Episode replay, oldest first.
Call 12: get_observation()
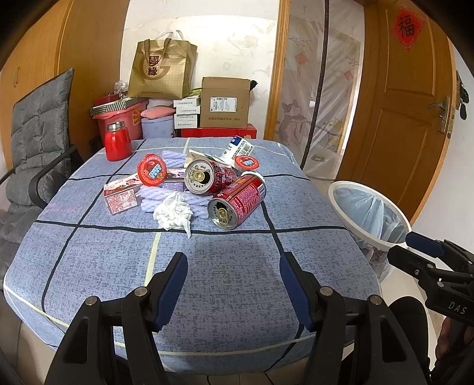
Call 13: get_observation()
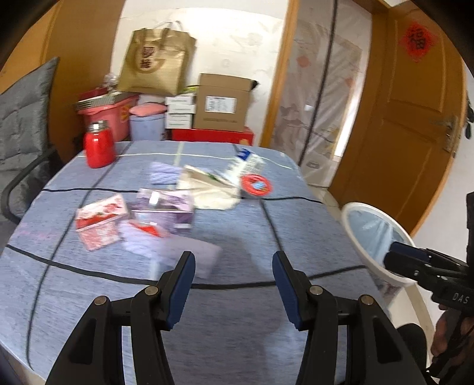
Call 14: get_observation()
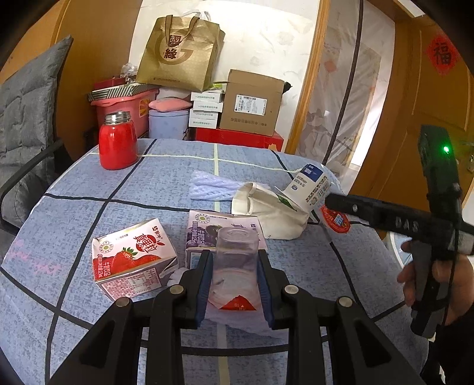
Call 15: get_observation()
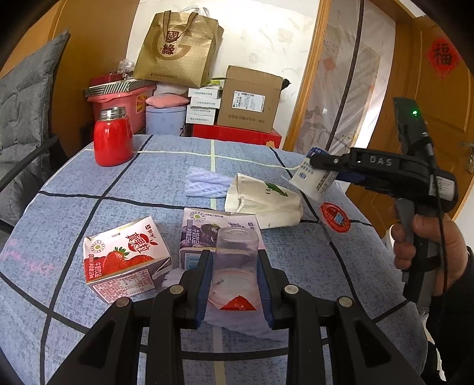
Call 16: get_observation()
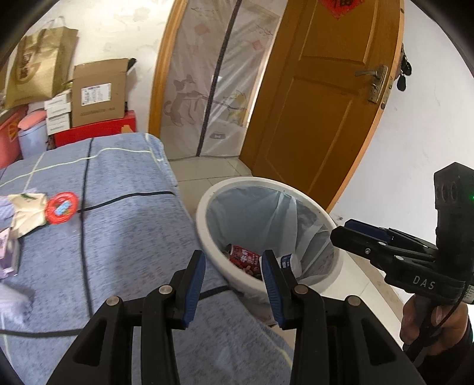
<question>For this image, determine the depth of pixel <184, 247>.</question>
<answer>~19.7 cm</answer>
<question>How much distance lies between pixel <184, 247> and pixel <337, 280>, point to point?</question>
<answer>~97.7 cm</answer>
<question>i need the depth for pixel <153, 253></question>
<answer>~17.8 cm</answer>
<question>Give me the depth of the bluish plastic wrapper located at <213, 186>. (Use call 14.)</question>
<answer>~24.0 cm</answer>
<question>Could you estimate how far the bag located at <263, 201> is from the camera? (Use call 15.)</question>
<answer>~20.7 cm</answer>
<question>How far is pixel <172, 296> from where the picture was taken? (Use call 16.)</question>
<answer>~7.3 cm</answer>
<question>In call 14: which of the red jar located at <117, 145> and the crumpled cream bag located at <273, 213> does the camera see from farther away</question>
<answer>The red jar</answer>
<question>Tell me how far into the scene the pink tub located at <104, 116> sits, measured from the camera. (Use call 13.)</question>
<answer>~55.3 cm</answer>
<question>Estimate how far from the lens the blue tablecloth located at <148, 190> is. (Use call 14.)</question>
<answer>~24.9 cm</answer>
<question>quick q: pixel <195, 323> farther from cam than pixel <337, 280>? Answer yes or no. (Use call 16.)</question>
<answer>No</answer>
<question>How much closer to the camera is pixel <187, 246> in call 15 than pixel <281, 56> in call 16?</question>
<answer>82.1 cm</answer>
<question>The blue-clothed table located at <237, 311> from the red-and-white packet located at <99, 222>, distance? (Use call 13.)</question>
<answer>~18.1 cm</answer>
